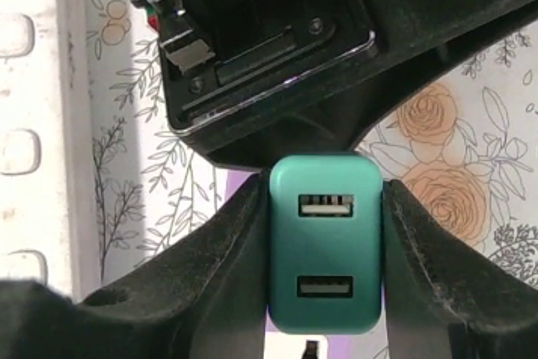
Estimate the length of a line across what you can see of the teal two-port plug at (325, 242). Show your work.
Actual size ≈ 4.0 cm
Edge pixels: (325, 156), (325, 334)
Size in the image = 334 - 156 = 178 px
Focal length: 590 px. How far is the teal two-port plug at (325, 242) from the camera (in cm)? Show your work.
Distance = focal length · actual size / size in the image = 590 · 4.0 / 178 = 13.3 cm
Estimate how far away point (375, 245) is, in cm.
13.2
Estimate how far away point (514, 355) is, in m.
0.045
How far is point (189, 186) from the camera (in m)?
0.239
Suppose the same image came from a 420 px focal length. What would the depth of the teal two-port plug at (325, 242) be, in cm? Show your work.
Distance = focal length · actual size / size in the image = 420 · 4.0 / 178 = 9.4 cm
